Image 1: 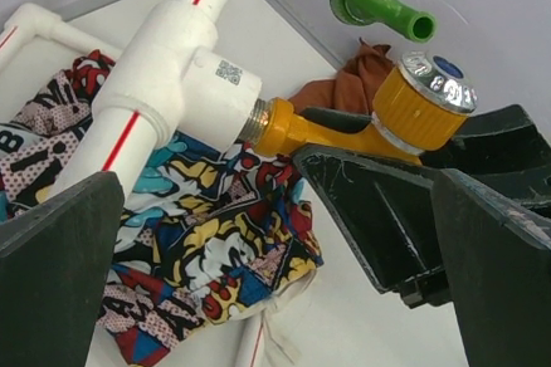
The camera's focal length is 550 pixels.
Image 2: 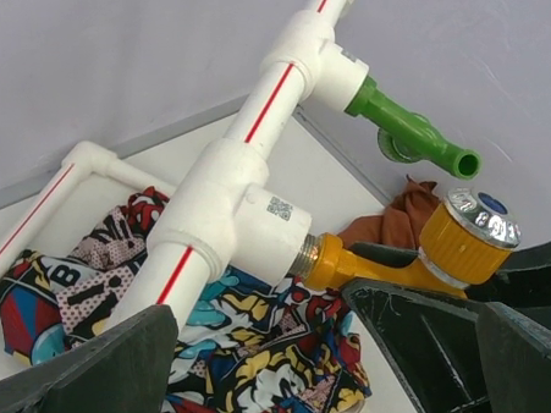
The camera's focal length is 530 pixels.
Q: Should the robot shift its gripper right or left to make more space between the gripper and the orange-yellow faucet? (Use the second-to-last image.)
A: Left.
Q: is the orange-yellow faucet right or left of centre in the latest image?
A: Right.
